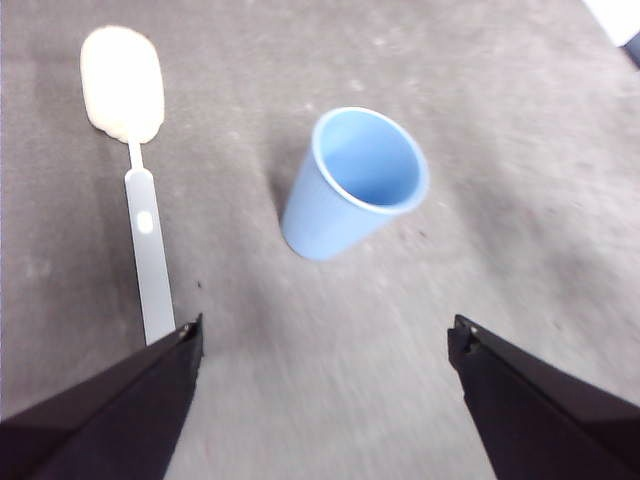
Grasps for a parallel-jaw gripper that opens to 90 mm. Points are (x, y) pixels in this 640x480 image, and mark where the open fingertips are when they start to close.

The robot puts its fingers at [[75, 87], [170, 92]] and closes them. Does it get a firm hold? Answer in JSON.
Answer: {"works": true}

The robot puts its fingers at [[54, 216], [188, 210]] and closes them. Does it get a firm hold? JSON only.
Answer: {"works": false, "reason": "slips"}

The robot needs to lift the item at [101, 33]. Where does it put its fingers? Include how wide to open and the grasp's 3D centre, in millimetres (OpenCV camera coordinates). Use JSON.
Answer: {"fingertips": [[63, 108], [181, 80]], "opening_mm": 78, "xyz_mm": [-136, -98, 306]}

